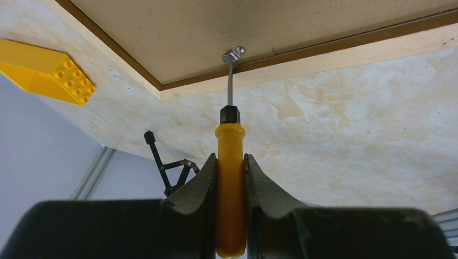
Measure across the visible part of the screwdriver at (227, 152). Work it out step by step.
Actual span ~ 1.4 cm
Endpoints: (217, 152), (242, 152)
Apparent span = 242 - 217 = 25 px
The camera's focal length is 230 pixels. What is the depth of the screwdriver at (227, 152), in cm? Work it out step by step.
Distance = focal length * actual span / apparent span = 230 * 1.4 / 25 = 12.9 cm
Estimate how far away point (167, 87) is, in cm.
23.2
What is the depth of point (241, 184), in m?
0.119
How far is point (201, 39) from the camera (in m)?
0.172
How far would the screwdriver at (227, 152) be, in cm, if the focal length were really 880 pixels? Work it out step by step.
Distance = focal length * actual span / apparent span = 880 * 1.4 / 25 = 49.3 cm
